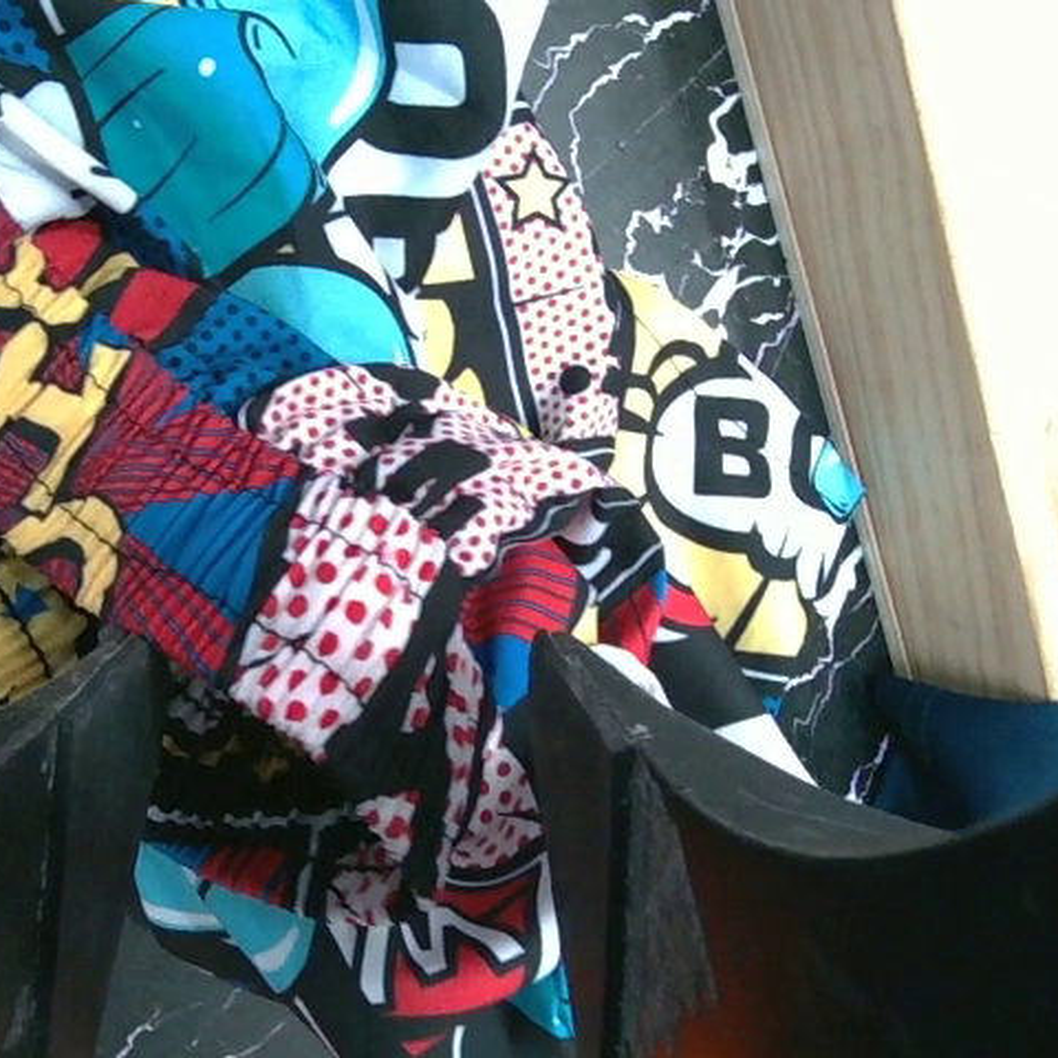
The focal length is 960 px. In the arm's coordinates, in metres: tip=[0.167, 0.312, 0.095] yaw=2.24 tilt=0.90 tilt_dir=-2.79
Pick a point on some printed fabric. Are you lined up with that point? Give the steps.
Printed fabric: pixel (78, 318)
Where the gripper would land if it went straight down: (343, 651)
Offset right in the image ≈ -0.037 m
Offset up in the image ≈ 0.053 m
Image right, in the arm's axes = (cos(yaw), sin(yaw)) = (cos(2.24), sin(2.24)) = (-0.620, 0.784)
Image up, in the arm's axes = (-sin(yaw), cos(yaw)) = (-0.784, -0.620)
Move = offset right × image right + offset up × image up = -0.037 × (-0.620, 0.784) + 0.053 × (-0.784, -0.620) = (-0.019, -0.062) m
Goal = tip + move = (0.167, 0.312) + (-0.019, -0.062) = (0.148, 0.250) m
Distance to move = √((-0.019)² + (-0.062)²) = 0.065 m
Lined up (within 0.02 m)? 0.065 ≥ 0.02, so no
